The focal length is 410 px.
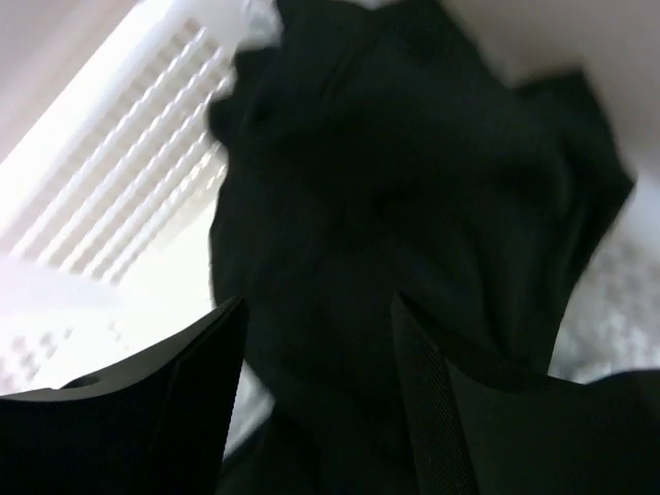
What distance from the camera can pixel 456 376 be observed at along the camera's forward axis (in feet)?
0.248

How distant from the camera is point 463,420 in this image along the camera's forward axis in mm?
69

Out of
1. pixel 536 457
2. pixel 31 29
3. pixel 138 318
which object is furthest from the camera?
pixel 138 318

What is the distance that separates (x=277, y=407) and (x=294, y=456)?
0.024 metres

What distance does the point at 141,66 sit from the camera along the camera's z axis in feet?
0.660

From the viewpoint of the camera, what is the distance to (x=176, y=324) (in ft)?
0.926

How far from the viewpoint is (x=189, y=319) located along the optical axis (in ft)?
0.918

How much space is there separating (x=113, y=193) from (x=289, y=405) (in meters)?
0.159

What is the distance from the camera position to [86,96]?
0.670 feet

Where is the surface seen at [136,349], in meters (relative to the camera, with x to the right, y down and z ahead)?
(-0.141, 0.071, 0.291)

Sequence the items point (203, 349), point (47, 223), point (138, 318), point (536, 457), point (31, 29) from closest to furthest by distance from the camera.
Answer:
point (536, 457), point (203, 349), point (31, 29), point (47, 223), point (138, 318)

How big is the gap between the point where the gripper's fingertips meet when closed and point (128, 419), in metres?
0.089

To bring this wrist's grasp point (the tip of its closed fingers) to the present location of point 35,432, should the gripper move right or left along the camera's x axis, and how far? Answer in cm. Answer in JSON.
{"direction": "left", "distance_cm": 3.1}

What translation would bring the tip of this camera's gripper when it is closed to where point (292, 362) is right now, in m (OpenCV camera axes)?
(-0.015, 0.036, 0.052)

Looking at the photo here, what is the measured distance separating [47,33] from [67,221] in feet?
0.315

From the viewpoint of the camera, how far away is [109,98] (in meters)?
0.202

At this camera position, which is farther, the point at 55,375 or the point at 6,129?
the point at 55,375

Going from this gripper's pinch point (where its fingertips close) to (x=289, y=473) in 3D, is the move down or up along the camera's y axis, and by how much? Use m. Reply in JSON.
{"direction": "down", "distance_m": 0.087}

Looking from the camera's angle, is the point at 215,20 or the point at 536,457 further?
the point at 215,20

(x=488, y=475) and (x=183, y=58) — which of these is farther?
(x=183, y=58)

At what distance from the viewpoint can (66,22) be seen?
7.54 inches

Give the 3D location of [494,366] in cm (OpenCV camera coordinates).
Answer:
(3.3, 2.3, 8.2)

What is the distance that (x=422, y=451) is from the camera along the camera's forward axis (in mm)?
103

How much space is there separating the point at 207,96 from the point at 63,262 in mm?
134

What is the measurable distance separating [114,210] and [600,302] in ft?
0.889

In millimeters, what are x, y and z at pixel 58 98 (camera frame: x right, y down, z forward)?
(-143, -80, 210)

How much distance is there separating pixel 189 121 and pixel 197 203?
0.220ft
